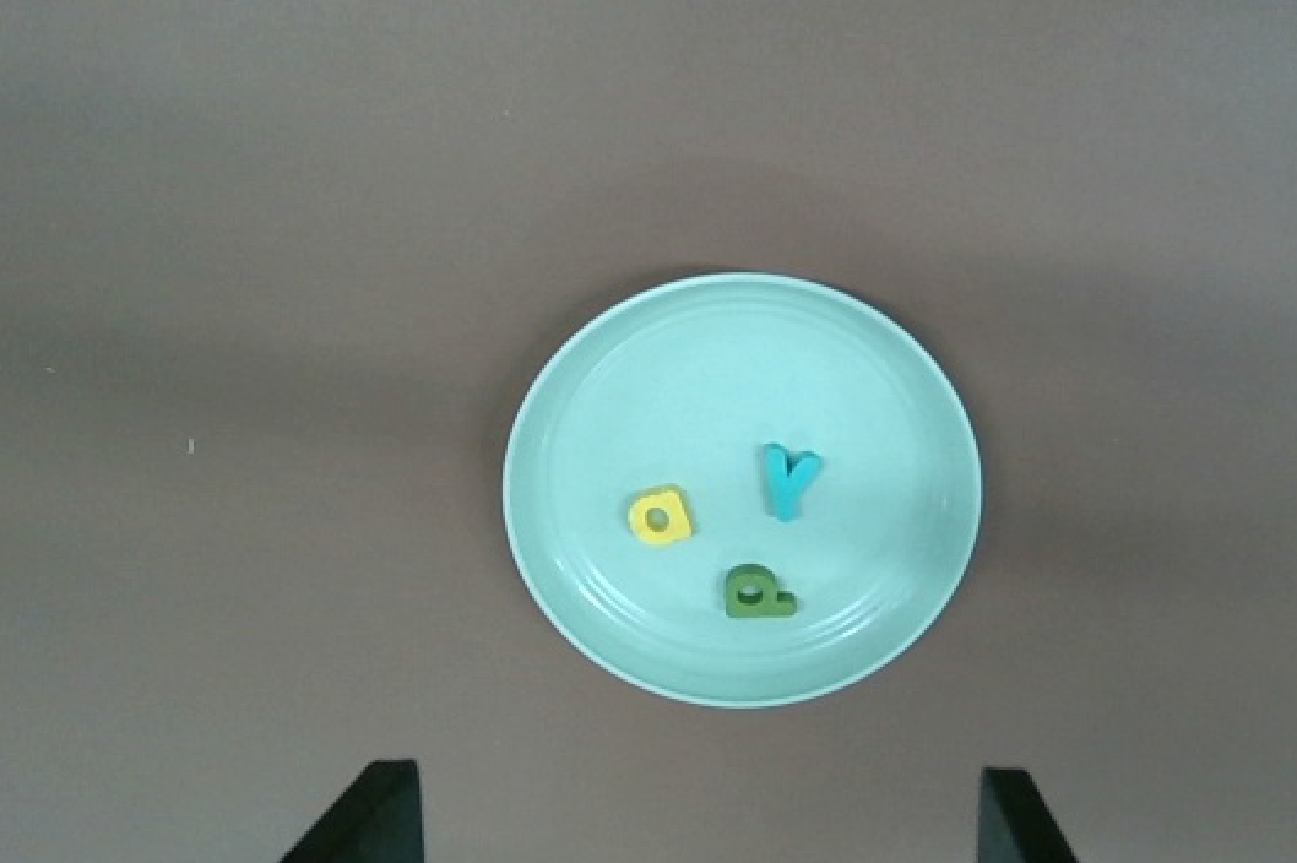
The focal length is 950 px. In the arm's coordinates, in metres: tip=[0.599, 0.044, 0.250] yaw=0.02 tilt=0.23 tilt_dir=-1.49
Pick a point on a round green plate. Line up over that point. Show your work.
Round green plate: pixel (744, 342)
Where the gripper would land: (729, 386)
Gap right in the picture ≈ 0.006 m
Gap up in the picture ≈ 0.019 m
Picture right, in the arm's axes = (cos(yaw), sin(yaw)) = (cos(0.02), sin(0.02)) = (1.000, 0.020)
Picture up, in the arm's axes = (-sin(yaw), cos(yaw)) = (-0.020, 1.000)
Move = gap right · picture right + gap up · picture up = 0.006 · (1.000, 0.020) + 0.019 · (-0.020, 1.000) = (0.006, 0.019) m
New position = tip + move = (0.599, 0.044) + (0.006, 0.019) = (0.605, 0.063) m
Distance to move = √(0.006² + 0.019²) = 0.01992 m
Lined up before moving (within 0.02 m)? 0.01992 < 0.02, so yes
